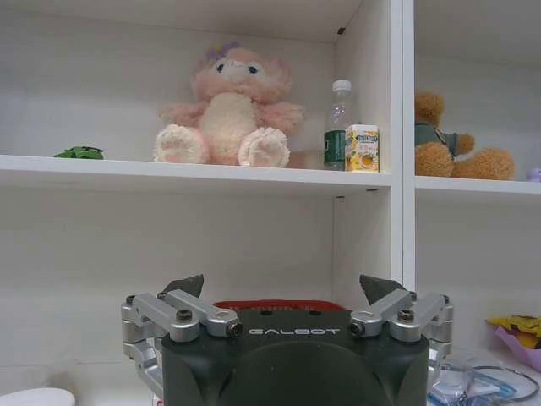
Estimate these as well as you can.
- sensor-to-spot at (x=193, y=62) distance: 674 millimeters
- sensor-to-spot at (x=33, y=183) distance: 540 millimeters
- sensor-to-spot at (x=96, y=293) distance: 626 millimeters
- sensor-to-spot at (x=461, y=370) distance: 505 millimeters
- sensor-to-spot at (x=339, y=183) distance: 458 millimeters
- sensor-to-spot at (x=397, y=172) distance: 472 millimeters
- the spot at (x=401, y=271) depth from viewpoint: 464 millimeters
